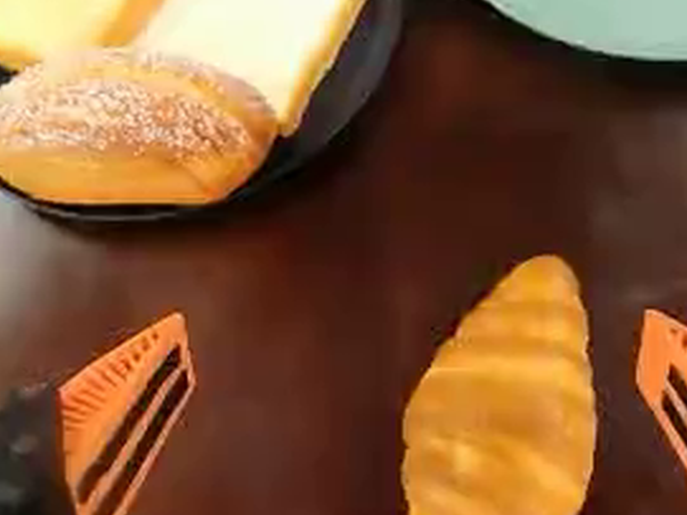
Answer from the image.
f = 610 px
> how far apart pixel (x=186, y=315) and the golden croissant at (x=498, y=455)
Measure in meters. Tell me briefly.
The segment joining pixel (x=186, y=315) and the golden croissant at (x=498, y=455) has a length of 0.153 m.
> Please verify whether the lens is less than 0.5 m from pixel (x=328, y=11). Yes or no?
Yes
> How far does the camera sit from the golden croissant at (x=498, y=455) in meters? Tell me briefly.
The golden croissant at (x=498, y=455) is at a depth of 0.200 m.
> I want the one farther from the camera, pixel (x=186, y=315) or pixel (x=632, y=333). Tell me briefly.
Depth comparison of pixel (x=186, y=315) and pixel (x=632, y=333): the farther is pixel (x=186, y=315).
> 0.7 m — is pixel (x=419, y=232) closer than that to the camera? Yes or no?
Yes
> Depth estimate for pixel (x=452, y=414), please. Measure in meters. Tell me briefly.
Pixel (x=452, y=414) has a depth from the camera of 0.211 m.
